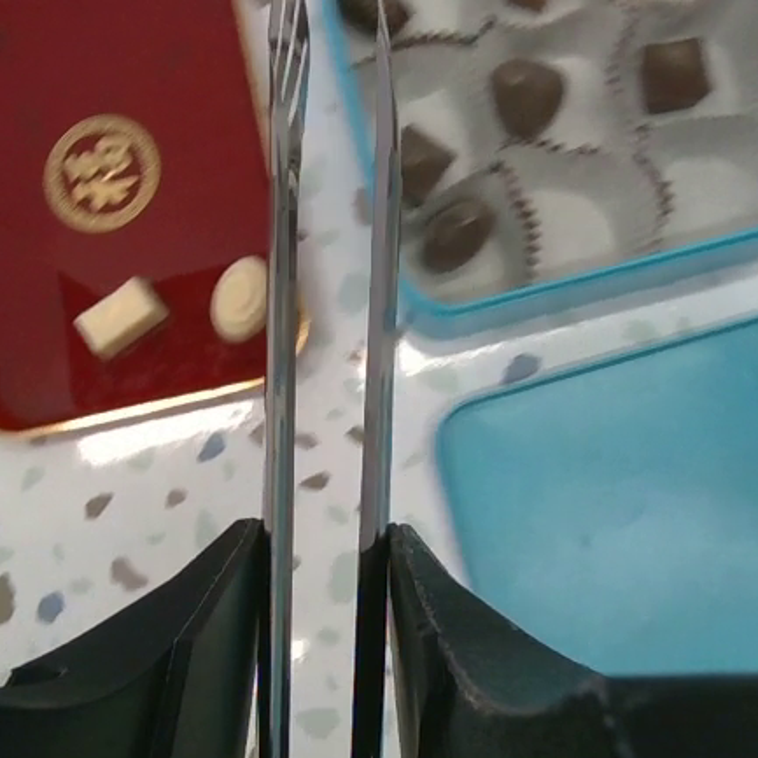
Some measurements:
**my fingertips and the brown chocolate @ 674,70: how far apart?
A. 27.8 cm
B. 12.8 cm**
A

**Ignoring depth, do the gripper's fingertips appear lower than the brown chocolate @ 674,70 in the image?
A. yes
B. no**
A

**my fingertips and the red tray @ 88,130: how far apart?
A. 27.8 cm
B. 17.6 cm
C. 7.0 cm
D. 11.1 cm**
A

